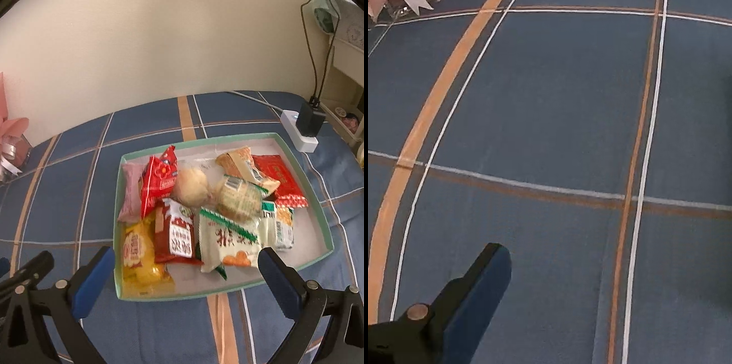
1. Can you tell if the spot at [690, 168] is closer to the camera than the spot at [607, 98]?
Yes
2. Can you tell if the plaid tablecloth at [554, 127] is closer to the camera than the spot at [680, 171]?
No
3. Can you tell if the spot at [731, 298] is closer to the camera than the spot at [393, 159]?
Yes
4. Can you tell if the spot at [595, 165] is closer to the camera than the spot at [433, 84]?
Yes
